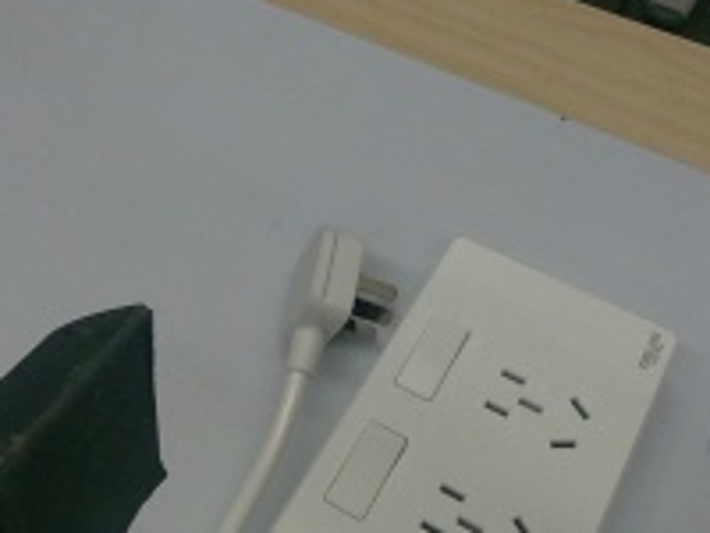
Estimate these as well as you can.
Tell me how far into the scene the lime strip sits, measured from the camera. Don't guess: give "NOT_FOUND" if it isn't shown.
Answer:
NOT_FOUND
Is a white power strip in the frame? (Y/N)
Answer:
Y
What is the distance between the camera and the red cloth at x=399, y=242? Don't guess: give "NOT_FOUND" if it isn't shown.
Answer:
NOT_FOUND
